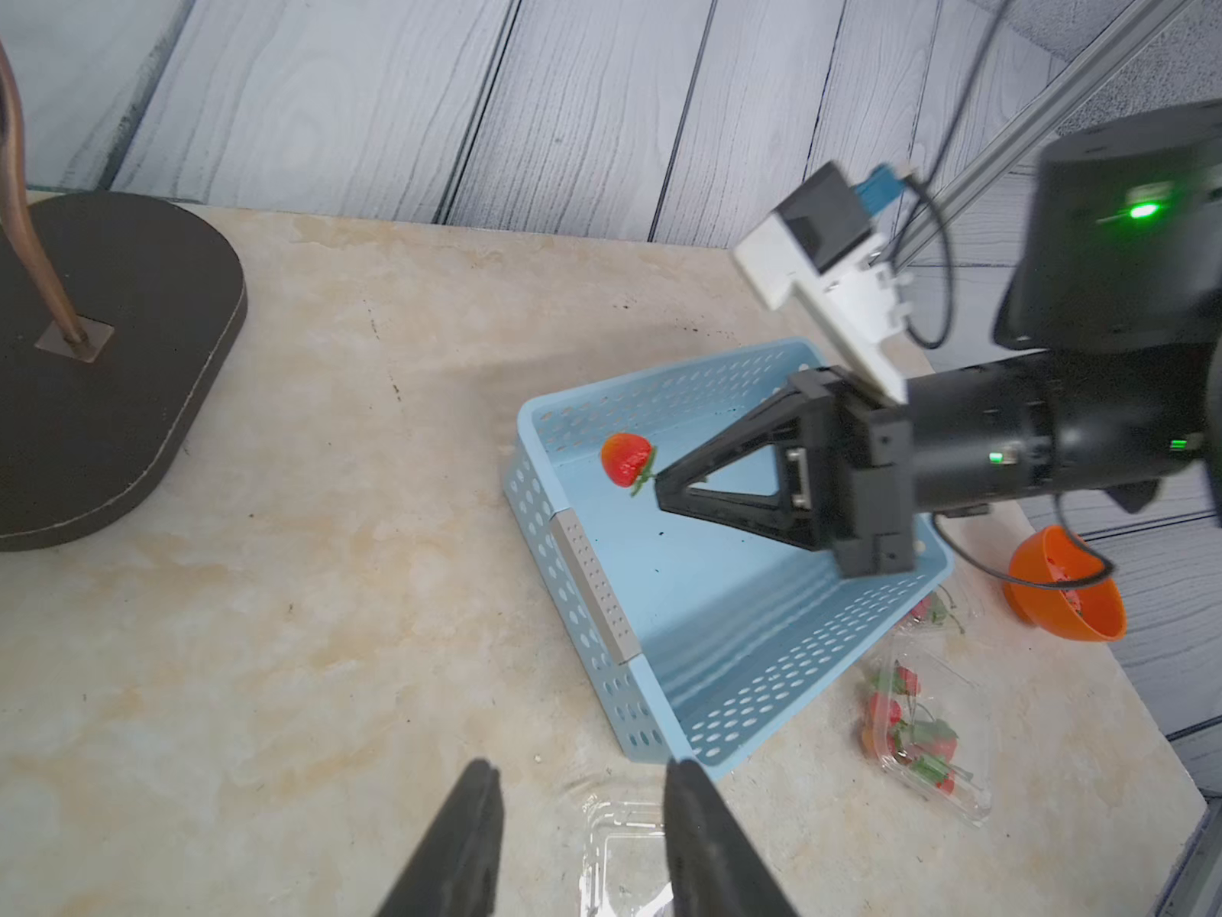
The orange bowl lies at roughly 50.9 cm from the camera.
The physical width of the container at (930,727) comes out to 11.1 cm.
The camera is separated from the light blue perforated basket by 37.2 cm.
